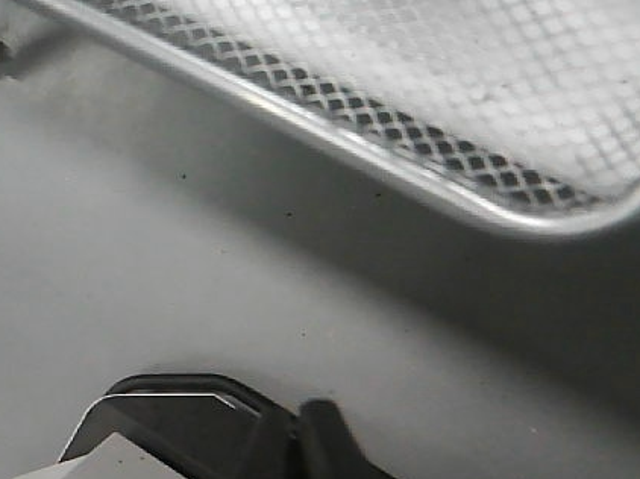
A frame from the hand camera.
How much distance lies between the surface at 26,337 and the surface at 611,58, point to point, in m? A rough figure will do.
1.02

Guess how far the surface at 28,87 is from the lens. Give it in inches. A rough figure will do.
45

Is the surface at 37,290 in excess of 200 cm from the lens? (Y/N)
N

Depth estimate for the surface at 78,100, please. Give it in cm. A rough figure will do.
113

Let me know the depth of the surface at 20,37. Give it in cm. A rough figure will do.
117

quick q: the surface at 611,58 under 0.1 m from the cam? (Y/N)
N

